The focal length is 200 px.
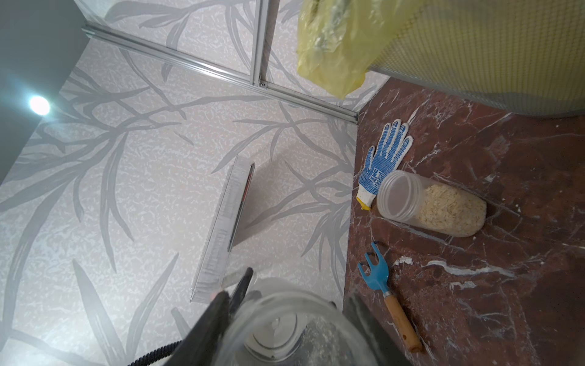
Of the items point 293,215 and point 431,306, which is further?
point 293,215

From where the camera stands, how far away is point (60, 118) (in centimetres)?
59.6

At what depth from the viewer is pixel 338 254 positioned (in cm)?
67.9

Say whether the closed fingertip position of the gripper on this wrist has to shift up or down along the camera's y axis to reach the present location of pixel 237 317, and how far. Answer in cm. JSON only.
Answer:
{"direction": "down", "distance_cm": 1.8}

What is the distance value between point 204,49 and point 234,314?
2.519 ft

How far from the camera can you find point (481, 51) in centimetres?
16.6

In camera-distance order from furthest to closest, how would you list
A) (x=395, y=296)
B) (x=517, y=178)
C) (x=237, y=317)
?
(x=395, y=296)
(x=517, y=178)
(x=237, y=317)

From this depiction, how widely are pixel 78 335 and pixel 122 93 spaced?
0.627m

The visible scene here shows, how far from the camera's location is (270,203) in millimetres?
674

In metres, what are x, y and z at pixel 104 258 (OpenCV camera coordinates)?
(-0.475, 0.182, 0.539)

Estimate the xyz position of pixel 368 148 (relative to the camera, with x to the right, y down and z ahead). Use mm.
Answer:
(248, -101, 618)

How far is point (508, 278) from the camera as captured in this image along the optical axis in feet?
0.781

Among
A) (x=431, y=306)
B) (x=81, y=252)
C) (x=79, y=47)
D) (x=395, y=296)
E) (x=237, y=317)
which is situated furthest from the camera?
(x=79, y=47)

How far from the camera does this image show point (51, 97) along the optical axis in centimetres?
59.9

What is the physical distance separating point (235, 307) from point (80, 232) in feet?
2.139

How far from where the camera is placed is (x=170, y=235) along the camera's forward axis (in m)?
0.586

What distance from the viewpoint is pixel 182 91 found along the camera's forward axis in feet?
2.288

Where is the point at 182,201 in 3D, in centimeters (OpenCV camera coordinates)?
(-30.9, 4.7, 61.4)

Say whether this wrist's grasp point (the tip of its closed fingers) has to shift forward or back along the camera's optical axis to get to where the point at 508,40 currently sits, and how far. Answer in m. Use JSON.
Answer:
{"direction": "forward", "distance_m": 0.059}

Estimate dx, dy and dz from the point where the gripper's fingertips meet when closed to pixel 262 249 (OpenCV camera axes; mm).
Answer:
(-71, 136, 539)

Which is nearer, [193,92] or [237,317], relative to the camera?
[237,317]

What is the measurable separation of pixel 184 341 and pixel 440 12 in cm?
22.6

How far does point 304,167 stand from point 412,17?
0.594 m

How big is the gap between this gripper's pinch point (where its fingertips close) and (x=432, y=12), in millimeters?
200

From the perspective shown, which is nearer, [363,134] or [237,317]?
[237,317]

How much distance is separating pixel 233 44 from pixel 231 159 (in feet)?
1.080

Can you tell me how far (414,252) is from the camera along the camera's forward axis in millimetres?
373
